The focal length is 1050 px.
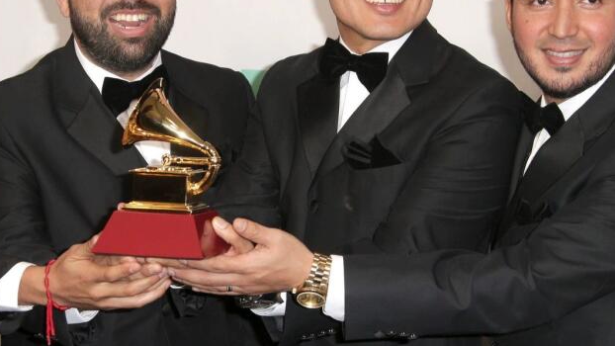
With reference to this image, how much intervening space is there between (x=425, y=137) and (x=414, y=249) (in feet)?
0.93

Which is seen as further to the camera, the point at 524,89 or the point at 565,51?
the point at 524,89

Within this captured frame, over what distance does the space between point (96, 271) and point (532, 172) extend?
1.09 metres

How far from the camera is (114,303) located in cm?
237

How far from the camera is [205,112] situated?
9.53ft

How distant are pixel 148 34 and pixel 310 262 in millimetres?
832

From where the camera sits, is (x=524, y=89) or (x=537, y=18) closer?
(x=537, y=18)

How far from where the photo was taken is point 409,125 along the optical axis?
2646 millimetres

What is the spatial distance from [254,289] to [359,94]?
677mm

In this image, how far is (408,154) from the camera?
104 inches

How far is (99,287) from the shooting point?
234cm

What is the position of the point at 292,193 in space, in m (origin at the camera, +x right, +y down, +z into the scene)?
(-0.04, 0.05, 2.73)

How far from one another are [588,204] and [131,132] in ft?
3.48

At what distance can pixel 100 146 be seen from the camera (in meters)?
2.67

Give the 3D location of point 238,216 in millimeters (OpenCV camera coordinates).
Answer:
(-181, 116, 2763)

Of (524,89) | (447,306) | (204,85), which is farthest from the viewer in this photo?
(524,89)

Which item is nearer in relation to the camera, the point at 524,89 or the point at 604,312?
the point at 604,312

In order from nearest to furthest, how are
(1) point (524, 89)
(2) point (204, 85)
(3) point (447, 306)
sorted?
(3) point (447, 306)
(2) point (204, 85)
(1) point (524, 89)

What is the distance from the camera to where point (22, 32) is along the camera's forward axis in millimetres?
4270

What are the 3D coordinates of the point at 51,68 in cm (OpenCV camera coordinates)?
(-70, -29, 284)

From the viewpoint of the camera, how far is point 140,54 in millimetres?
2834

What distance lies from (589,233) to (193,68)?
3.97 ft

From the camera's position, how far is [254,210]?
2783 millimetres
